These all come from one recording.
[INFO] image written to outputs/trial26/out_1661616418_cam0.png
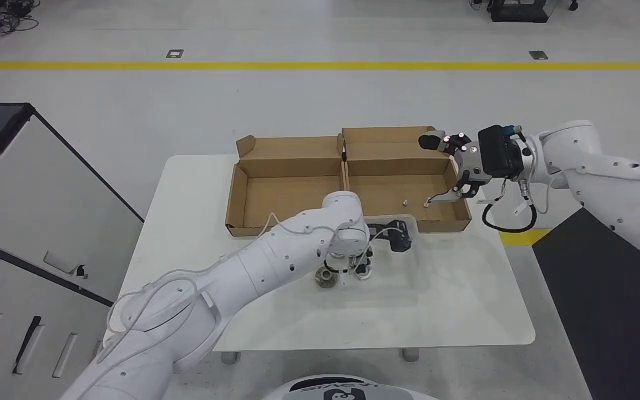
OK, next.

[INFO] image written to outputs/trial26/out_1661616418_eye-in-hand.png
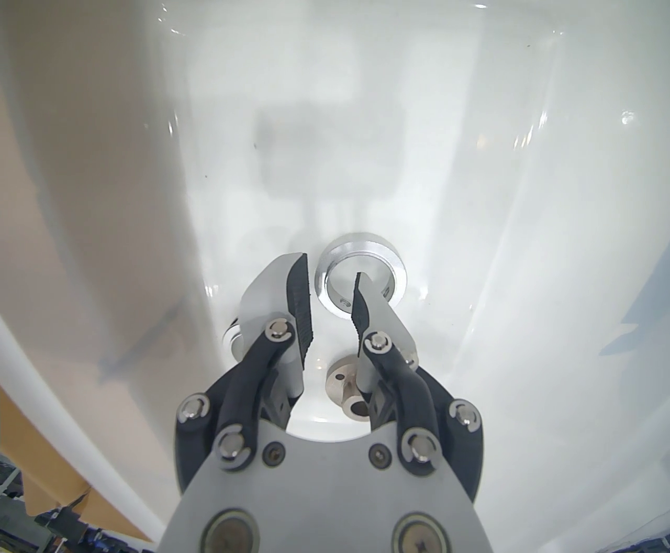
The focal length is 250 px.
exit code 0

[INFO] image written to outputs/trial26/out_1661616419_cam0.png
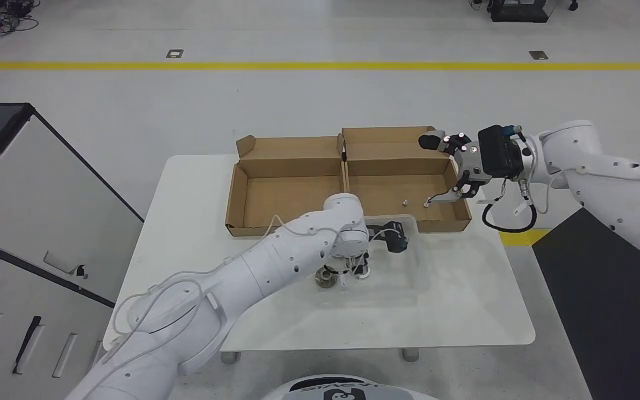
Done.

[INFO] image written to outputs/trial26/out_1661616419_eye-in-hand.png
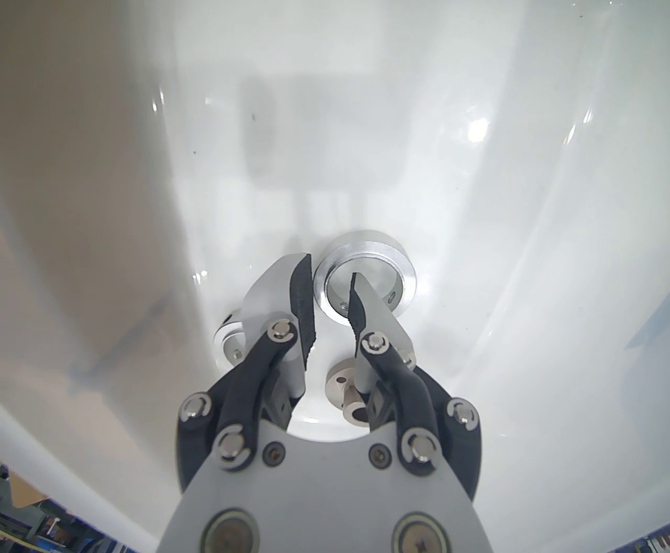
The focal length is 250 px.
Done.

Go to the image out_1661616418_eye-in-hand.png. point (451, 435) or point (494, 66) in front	point (451, 435)
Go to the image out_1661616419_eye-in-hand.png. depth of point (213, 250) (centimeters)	13
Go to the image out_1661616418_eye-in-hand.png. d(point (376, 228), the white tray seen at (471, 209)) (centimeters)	5
